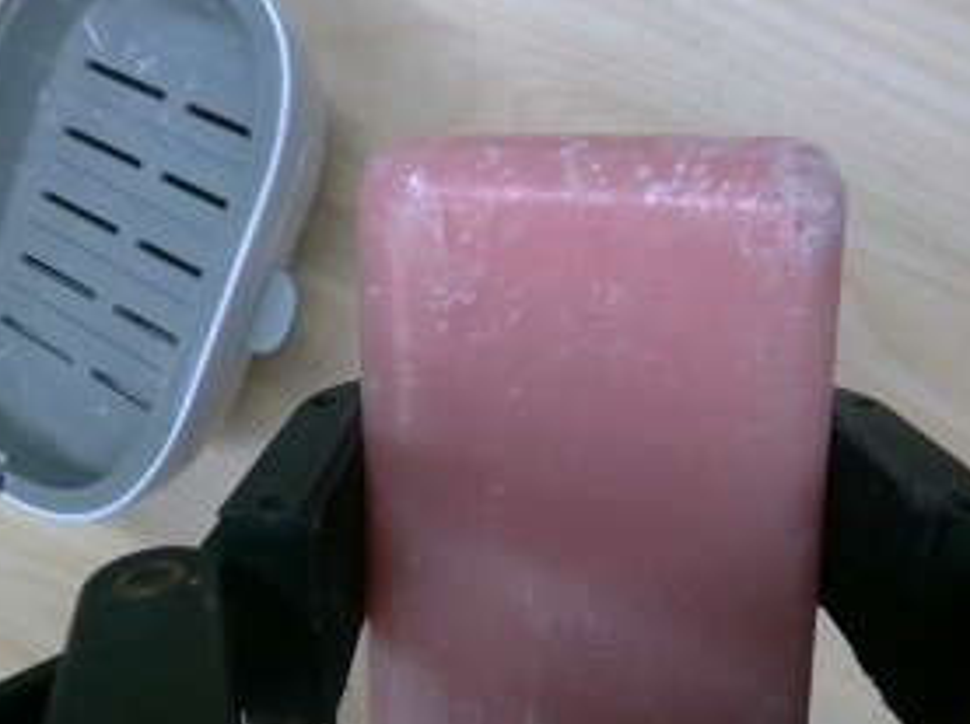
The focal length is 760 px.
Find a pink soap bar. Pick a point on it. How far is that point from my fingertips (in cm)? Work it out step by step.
Where the fingertips would meet: at (577, 432), depth ≈ 11.2 cm
Pink soap bar: at (604, 271), depth ≈ 7.7 cm
Forward = object depth - fingertip depth = 7.7 - 11.2 = -3.5 cm
Right of the fingertips ≈ 0.0 cm
Down from the fingertips ≈ -1.8 cm
Straight-line distance = √(forward² + right² + down²) = √((-3.5)² + 0.0² + (-1.8)²) = 3.9 cm
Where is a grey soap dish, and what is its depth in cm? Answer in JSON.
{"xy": [92, 152], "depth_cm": 18.0}
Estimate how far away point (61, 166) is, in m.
0.182
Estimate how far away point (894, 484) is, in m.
0.075
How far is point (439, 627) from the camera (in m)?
0.084
